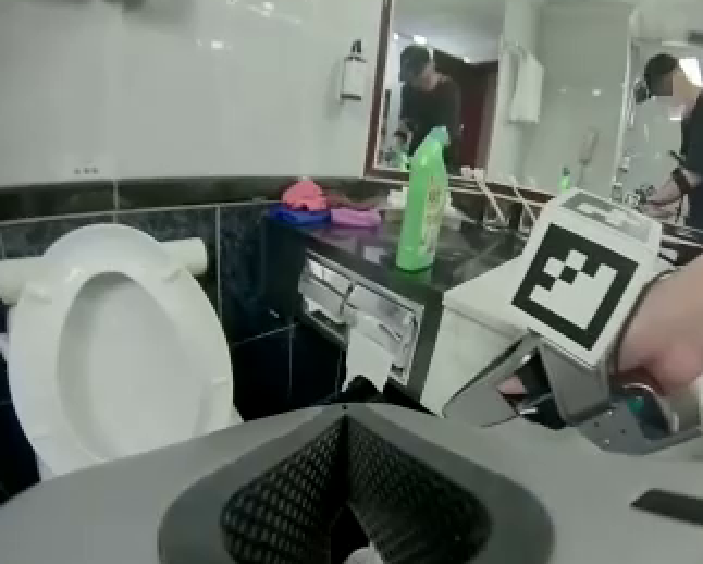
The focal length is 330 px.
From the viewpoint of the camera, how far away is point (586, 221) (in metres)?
0.148

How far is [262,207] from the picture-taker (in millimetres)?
799

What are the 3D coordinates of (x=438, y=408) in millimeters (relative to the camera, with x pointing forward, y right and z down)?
(536, 145, 214)

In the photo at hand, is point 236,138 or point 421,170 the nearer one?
point 421,170

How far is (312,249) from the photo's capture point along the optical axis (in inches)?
27.18

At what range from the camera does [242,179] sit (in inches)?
28.89

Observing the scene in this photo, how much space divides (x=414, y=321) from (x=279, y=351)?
61.8cm

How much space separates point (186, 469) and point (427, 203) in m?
0.486

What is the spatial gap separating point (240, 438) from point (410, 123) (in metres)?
1.036

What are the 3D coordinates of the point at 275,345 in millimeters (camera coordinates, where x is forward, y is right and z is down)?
(1011, -235, 199)

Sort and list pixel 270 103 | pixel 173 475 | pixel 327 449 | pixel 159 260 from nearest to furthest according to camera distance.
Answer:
pixel 173 475 → pixel 327 449 → pixel 159 260 → pixel 270 103

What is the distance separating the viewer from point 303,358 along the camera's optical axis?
1122mm

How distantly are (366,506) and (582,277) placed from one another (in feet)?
0.473

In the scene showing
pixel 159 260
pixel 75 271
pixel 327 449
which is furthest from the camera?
pixel 159 260

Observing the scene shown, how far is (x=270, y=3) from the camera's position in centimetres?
58.9

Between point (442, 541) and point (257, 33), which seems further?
point (257, 33)

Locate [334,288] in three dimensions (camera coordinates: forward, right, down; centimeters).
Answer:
(66.7, -3.5, 1.4)

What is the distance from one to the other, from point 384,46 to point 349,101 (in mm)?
216

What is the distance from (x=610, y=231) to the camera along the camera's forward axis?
14.0cm

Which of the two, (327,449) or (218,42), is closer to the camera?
(327,449)

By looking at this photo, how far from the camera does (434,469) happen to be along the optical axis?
0.072 m

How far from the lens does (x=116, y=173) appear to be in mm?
541

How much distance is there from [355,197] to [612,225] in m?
0.898
